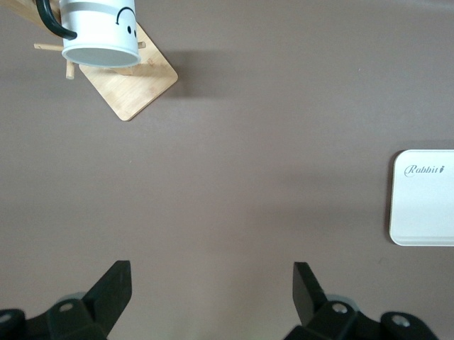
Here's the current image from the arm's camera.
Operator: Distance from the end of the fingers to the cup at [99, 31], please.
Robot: 30.4 cm
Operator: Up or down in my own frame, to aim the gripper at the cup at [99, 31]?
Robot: up
